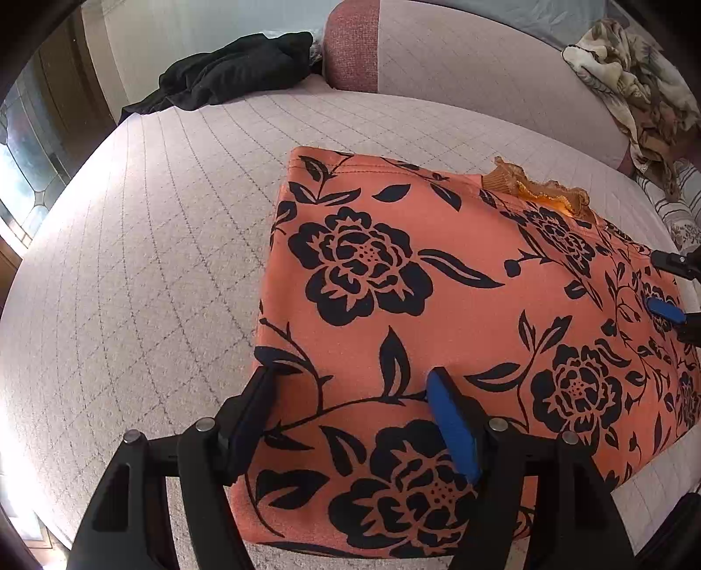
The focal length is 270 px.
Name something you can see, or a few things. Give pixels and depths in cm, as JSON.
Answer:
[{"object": "quilted bed", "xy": [154, 263], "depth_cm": 17.0}, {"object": "orange floral garment", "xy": [438, 307], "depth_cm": 13.2}]

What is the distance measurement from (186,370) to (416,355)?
0.129m

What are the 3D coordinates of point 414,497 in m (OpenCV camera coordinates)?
(0.026, 0.080, 0.086)

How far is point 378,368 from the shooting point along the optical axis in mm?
118

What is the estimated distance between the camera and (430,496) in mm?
86

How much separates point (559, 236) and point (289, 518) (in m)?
0.250

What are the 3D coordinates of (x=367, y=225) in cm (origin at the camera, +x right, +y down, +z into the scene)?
(1.1, -4.4, 15.5)

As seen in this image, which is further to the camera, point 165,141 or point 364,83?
point 364,83

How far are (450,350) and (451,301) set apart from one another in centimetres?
2.7

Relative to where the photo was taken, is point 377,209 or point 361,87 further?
point 361,87

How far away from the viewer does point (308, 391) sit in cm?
11.2

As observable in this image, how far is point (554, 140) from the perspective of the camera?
33.8 cm

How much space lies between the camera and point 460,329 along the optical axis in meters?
0.126

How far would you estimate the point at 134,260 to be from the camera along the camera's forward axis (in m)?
0.172

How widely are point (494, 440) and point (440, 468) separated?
40 mm

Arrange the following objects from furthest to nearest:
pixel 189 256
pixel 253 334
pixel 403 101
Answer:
pixel 403 101 > pixel 189 256 > pixel 253 334

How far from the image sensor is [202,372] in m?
0.135

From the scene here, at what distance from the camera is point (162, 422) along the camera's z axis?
0.116 metres
